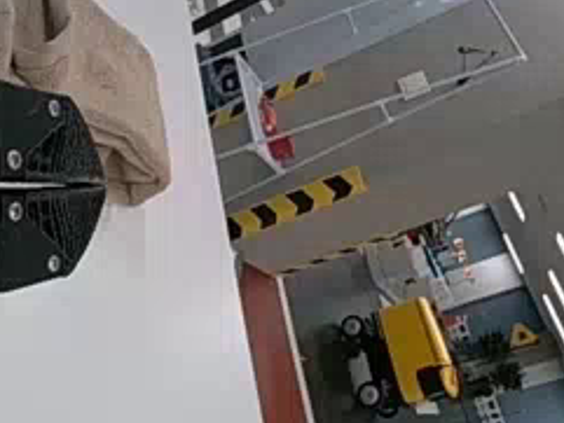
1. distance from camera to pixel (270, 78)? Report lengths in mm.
I'd say 2675 mm.
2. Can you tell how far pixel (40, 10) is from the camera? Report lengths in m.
Its depth is about 0.322 m.
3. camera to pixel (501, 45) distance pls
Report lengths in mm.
I'd estimate 2198 mm.
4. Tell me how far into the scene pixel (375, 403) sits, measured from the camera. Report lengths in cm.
Pixel (375, 403) sits about 385.8 cm away.
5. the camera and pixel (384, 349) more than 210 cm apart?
yes
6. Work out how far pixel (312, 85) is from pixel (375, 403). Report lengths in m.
About 2.504 m, straight-line.
